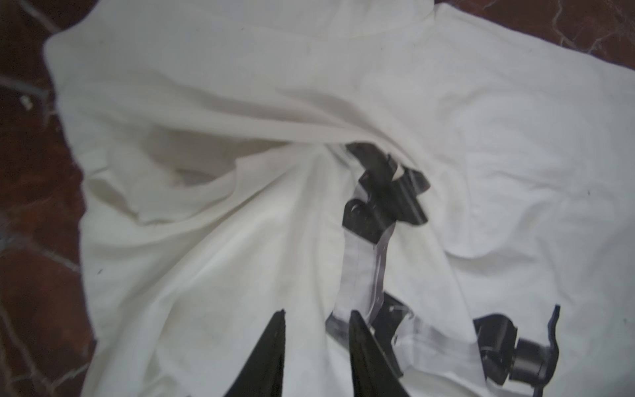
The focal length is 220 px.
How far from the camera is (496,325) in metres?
0.204

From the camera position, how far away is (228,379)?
16.4 centimetres

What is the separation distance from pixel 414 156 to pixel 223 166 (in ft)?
0.502

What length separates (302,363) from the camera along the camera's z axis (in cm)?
16.8

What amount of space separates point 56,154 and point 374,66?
0.771 ft

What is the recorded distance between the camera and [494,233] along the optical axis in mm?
200

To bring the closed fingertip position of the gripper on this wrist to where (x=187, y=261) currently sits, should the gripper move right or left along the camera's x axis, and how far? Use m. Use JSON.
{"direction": "left", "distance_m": 0.089}

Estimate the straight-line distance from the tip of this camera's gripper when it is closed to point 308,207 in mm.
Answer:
91

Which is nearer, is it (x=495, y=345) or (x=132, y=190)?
(x=132, y=190)

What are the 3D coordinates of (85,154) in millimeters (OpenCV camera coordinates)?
(-158, -27, 152)

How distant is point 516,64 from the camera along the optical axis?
0.198m

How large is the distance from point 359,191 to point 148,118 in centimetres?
16.2

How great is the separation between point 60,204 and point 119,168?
44 mm

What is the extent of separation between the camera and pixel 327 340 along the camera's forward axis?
18.1 cm

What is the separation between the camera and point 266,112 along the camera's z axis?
16.8 centimetres

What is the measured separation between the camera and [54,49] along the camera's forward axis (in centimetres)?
14.7

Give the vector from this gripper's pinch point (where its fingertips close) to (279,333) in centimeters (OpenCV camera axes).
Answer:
(-1.2, -0.5, -1.4)

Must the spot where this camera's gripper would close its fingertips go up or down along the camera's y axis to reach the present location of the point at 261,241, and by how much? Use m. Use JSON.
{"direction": "up", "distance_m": 0.020}

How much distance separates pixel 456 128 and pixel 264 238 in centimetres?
18.3

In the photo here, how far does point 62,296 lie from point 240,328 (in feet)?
0.403

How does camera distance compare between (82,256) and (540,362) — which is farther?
(540,362)

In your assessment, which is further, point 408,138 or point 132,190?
point 408,138

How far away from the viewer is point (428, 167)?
0.189m

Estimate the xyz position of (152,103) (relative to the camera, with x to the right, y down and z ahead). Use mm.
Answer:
(-115, -62, 156)

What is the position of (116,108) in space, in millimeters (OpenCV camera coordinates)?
(-138, -58, 153)
